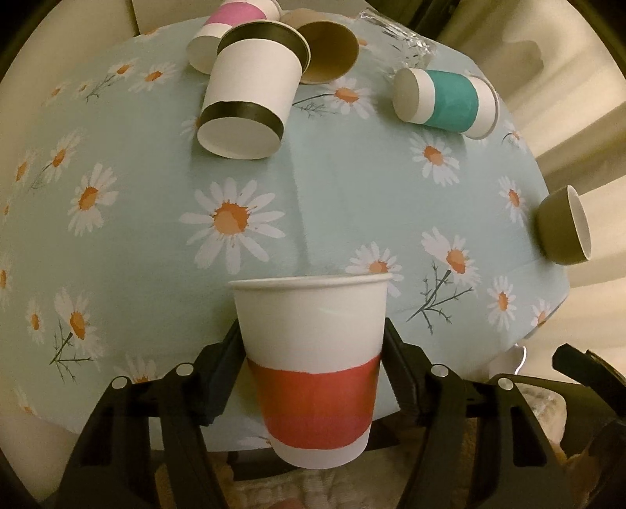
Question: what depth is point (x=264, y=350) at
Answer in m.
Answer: 0.082m

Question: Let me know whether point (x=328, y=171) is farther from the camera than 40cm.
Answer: No

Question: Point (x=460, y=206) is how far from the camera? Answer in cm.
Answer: 18.3cm

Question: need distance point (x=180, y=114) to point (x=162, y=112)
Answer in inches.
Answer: 0.8in

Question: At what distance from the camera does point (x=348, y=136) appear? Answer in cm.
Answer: 17.3cm

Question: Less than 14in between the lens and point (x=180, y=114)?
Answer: Yes

